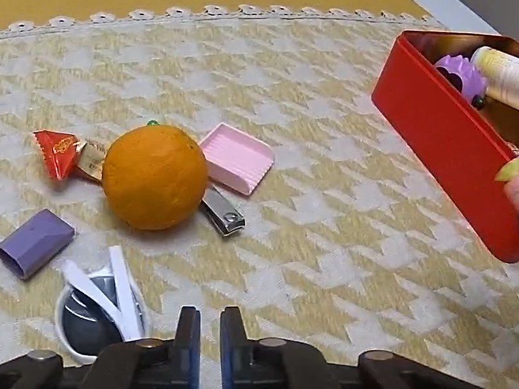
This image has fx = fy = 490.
need width of the orange
(1) 97 mm
(2) 52 mm
(2) 52 mm
